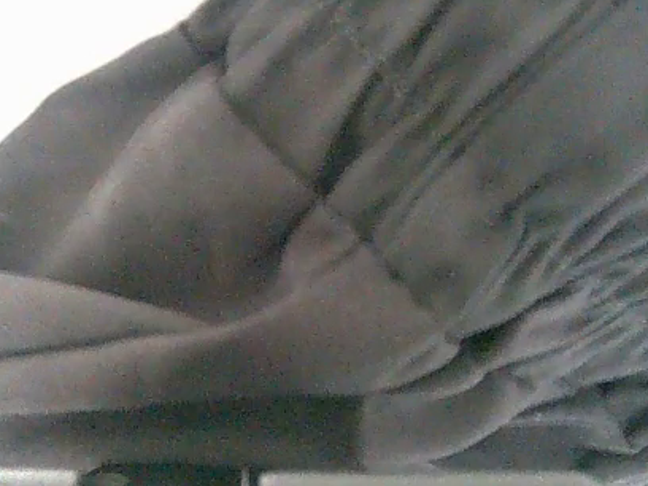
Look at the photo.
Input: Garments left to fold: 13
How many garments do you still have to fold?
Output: I still have 13 garments to fold.
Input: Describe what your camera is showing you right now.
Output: Dark grey fabric fills most of the view, with a seam running diagonally across it and many folds and gathers towards the right. A bright white area shows in the top left corner, and there are pale and dark shapes along the bottom edge. The picture is somewhat grainy and soft.
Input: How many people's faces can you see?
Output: None.
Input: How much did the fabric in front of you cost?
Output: I can't tell from the photo.
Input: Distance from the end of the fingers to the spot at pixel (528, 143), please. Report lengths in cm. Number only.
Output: 8.4
